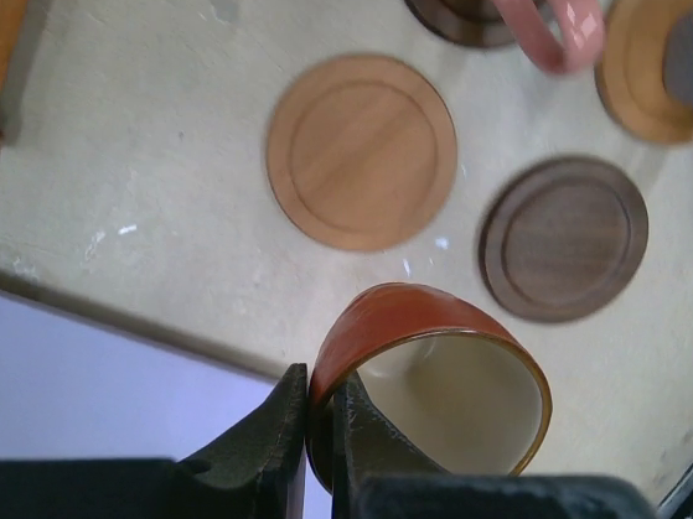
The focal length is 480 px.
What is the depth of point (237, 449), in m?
0.082
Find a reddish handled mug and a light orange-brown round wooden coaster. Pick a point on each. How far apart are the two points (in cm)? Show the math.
Reddish handled mug: pixel (441, 369), depth ≈ 17.3 cm
Light orange-brown round wooden coaster: pixel (362, 145), depth ≈ 22.4 cm
Difference across the image ≈ 10.0 cm
Depth difference = 22.4 − 17.3 = 5.1 cm
Distance = √(difference across the image² + depth difference²) = √(10.0² + 5.1²) = 11.2 cm
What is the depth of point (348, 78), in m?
0.214
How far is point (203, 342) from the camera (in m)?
0.258
